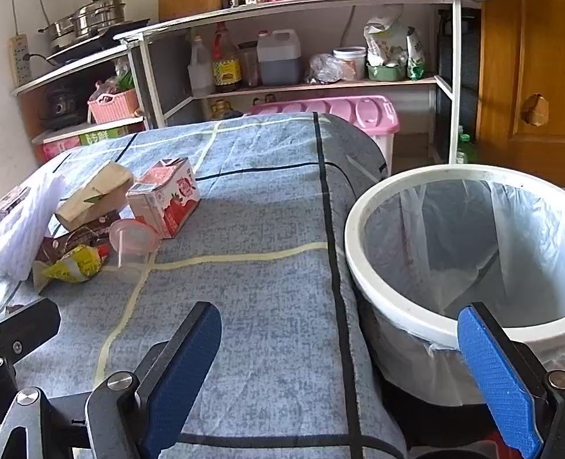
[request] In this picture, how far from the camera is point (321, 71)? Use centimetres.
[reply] 120.6 centimetres
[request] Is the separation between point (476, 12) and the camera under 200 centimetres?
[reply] Yes
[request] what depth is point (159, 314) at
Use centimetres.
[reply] 24.6 centimetres
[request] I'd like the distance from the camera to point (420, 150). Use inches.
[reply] 57.2 inches
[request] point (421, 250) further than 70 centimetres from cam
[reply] No
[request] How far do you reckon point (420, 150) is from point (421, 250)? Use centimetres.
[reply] 122.0 centimetres
